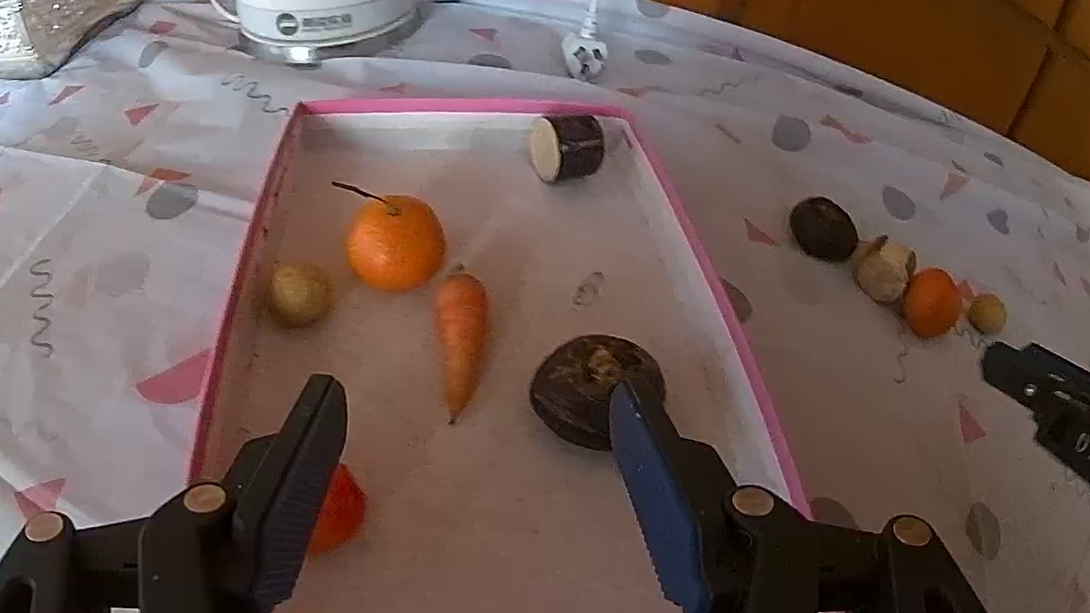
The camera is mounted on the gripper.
The carrot stays put; to reach it, must the silver tissue box located at x=51, y=5 move farther from the camera or closer to it? -> closer
Tell me whether the silver tissue box located at x=51, y=5 needs to go down or up in the image to reach the dark round fruit located at x=579, y=396. -> down
Which direction on screen, down or up, brings the pink-rimmed tray located at x=695, y=261 to the dark round fruit located at x=579, y=396? -> down
Is the dark cut cylinder narrow enough to fit in the gripper, which opens to 20 millimetres? -> No
Would carrying the silver tissue box located at x=51, y=5 to the pink-rimmed tray located at x=695, y=261 move it farther from the camera or closer to the camera? -> closer
